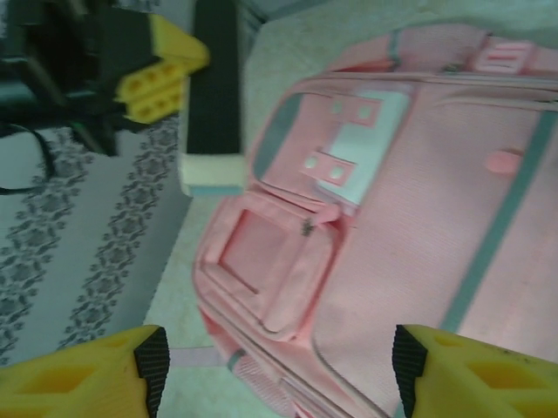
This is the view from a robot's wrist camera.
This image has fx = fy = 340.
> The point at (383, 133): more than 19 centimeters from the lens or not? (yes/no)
Yes
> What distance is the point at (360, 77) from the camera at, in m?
The point at (360, 77) sits about 0.340 meters away.
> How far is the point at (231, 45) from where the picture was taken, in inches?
9.3 inches from the camera.
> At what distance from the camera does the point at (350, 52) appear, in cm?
Roughly 39.1 centimeters from the viewpoint.
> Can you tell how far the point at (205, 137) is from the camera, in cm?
21.4 centimeters.
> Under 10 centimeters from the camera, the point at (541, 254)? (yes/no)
No
